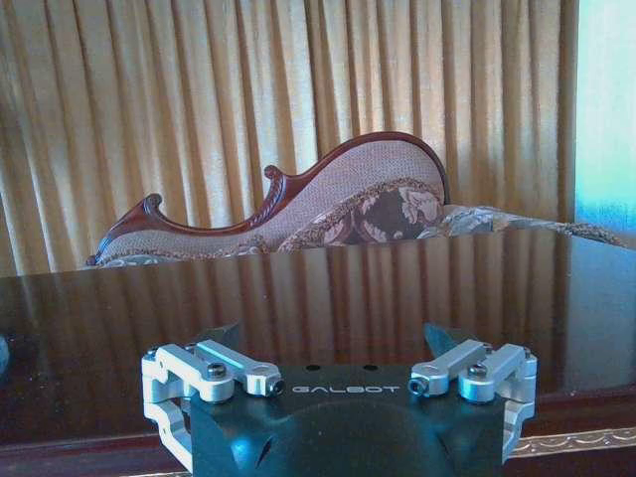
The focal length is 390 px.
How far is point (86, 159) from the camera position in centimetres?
224.6

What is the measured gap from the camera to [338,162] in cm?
177.3

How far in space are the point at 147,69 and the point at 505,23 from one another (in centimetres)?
205.9

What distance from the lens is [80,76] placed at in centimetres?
216.4

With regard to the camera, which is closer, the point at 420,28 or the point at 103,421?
the point at 103,421

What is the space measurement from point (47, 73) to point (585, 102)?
2.831 m

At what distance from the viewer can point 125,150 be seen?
2248mm

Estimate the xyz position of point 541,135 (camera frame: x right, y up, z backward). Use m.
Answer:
(1.381, 0.640, -2.341)

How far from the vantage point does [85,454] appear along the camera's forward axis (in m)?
0.211

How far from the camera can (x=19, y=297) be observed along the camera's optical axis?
508 mm

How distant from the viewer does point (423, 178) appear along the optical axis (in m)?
1.727

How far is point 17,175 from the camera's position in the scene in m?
2.238

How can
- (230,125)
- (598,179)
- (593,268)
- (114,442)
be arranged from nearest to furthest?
1. (114,442)
2. (593,268)
3. (598,179)
4. (230,125)

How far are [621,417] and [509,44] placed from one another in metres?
2.573

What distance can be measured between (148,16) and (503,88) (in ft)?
6.773

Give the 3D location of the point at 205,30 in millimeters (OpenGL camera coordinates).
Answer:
(-602, 1171, -2143)

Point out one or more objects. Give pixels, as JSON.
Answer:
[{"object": "tabletop", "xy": [328, 288]}]

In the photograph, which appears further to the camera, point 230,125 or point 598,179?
point 230,125
